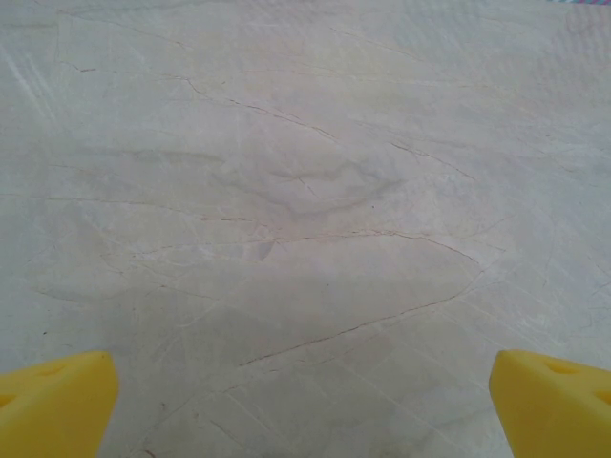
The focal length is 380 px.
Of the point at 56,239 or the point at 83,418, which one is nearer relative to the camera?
the point at 83,418

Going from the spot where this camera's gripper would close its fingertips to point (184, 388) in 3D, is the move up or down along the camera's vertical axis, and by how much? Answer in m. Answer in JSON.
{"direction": "down", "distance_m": 0.023}

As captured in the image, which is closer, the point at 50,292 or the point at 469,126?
the point at 50,292

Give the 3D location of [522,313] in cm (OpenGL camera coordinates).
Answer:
(9.8, -3.7, -16.4)

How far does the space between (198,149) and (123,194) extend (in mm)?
46

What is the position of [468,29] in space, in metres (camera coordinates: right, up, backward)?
(0.139, 0.167, -0.307)

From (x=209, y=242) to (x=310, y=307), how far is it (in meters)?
0.056

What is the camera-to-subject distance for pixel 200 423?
0.431ft

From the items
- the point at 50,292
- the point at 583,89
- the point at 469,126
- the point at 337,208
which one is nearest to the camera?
the point at 50,292

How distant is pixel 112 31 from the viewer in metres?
0.268

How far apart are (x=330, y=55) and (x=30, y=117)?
19.6 centimetres

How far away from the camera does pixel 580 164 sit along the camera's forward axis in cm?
22.2

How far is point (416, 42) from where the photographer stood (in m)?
0.288

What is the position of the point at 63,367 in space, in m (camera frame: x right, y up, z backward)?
(-0.051, -0.029, -0.079)

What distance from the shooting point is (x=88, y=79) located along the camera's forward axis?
0.235 m

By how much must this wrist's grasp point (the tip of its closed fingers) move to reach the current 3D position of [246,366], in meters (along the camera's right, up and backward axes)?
(-0.021, -0.017, -0.050)

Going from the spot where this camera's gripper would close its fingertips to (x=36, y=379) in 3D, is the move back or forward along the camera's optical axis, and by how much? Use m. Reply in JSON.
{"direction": "back", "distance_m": 0.018}

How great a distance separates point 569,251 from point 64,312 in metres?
0.233

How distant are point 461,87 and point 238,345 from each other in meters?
0.228

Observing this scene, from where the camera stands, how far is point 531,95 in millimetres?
259

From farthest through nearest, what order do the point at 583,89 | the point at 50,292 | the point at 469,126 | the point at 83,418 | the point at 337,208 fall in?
the point at 583,89 > the point at 469,126 > the point at 337,208 > the point at 50,292 > the point at 83,418

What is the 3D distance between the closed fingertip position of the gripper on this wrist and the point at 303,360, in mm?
56

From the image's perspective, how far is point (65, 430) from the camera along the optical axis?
2.95 inches

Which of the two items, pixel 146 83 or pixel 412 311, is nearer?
pixel 412 311

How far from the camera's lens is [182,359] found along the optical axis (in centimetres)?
14.3

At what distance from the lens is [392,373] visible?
14.6 cm

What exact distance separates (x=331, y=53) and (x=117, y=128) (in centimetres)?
15.6
